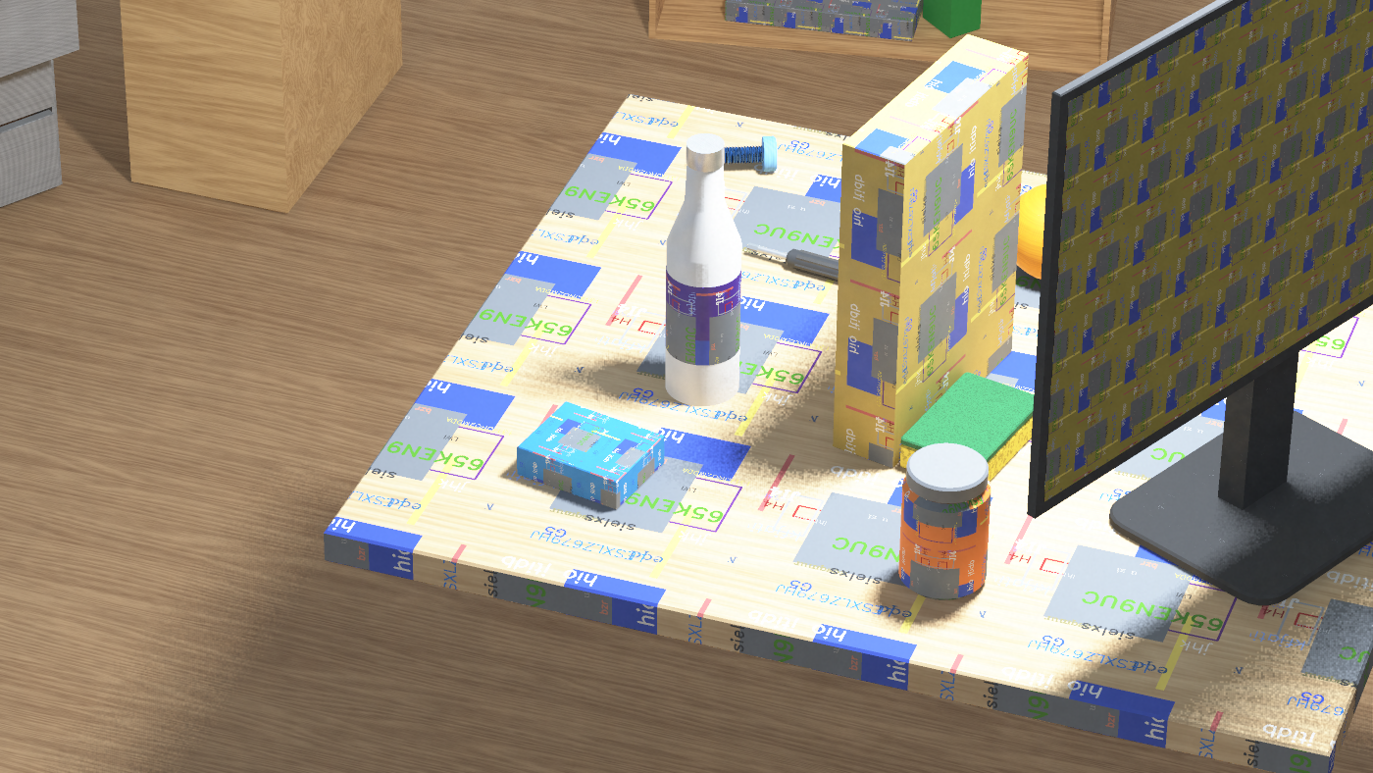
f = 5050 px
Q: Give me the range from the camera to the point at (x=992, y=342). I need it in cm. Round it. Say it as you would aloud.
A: Four hundred nine centimetres.
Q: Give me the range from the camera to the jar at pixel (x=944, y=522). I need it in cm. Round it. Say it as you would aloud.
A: Three hundred eighty-one centimetres.
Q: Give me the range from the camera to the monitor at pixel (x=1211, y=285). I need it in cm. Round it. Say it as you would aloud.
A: Three hundred seventy-five centimetres.
